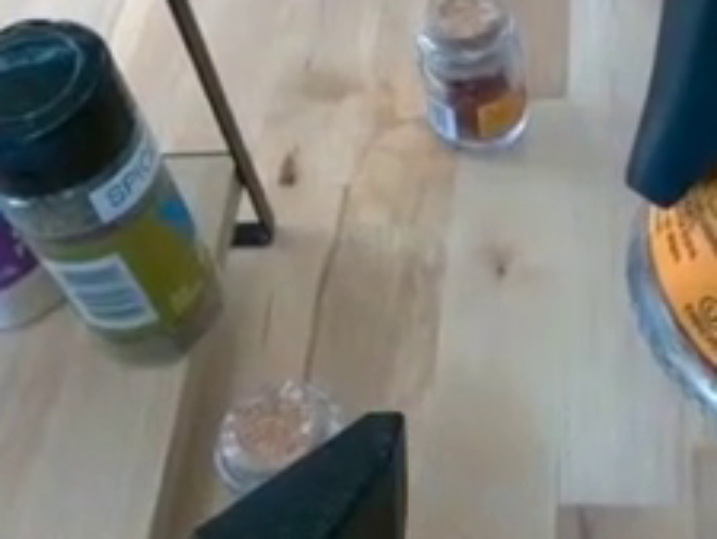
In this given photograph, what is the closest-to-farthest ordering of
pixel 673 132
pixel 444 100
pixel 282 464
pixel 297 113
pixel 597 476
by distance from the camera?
pixel 673 132
pixel 282 464
pixel 597 476
pixel 444 100
pixel 297 113

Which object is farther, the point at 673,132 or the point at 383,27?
the point at 383,27

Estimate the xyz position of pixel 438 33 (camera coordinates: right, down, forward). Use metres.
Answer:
(0.030, -0.087, 0.382)

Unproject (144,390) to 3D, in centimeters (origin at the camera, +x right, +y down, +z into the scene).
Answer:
(-6.5, 3.8, 33.0)

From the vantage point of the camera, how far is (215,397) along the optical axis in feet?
1.235

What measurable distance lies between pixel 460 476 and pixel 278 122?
7.27 inches

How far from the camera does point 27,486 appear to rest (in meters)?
0.318

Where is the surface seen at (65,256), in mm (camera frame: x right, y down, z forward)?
(-78, -3, 290)

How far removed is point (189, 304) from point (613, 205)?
168mm

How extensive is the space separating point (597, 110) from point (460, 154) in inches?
2.36

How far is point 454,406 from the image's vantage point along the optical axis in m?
0.355

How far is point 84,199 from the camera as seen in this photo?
0.274 m

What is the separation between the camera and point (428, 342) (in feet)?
1.219

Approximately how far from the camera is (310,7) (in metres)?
0.491

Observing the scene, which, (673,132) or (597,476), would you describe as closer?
(673,132)

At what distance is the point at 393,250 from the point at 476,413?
0.257 ft

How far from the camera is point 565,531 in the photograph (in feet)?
1.051

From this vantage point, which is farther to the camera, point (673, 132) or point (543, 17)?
point (543, 17)

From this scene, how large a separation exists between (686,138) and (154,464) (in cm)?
25.1

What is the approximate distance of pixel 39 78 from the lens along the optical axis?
0.265 meters

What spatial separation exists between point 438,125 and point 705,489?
180 mm

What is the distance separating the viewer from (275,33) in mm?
484

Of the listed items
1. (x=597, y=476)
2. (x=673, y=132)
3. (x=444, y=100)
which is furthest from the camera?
(x=444, y=100)
